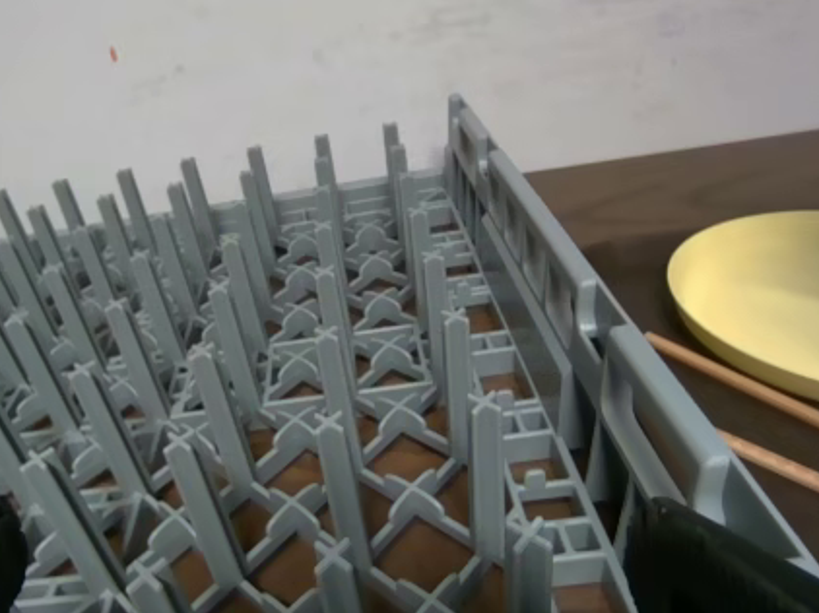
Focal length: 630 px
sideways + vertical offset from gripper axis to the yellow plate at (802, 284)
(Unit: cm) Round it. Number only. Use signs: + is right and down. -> 29, 8
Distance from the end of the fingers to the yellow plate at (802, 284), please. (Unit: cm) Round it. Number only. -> 40
